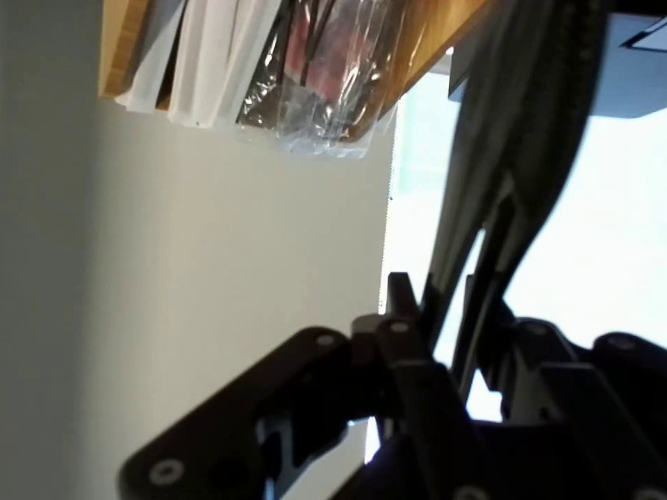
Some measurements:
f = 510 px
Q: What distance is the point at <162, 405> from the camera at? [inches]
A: I'd estimate 38.1in.
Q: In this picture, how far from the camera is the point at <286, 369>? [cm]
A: 10.8cm from the camera.
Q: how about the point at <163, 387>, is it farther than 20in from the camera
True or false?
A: true
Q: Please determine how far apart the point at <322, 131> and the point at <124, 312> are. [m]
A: Somewhere around 0.725m.
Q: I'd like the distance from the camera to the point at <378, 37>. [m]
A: 0.316m from the camera.
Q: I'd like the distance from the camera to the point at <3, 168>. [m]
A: The camera is 0.885m from the point at <3, 168>.
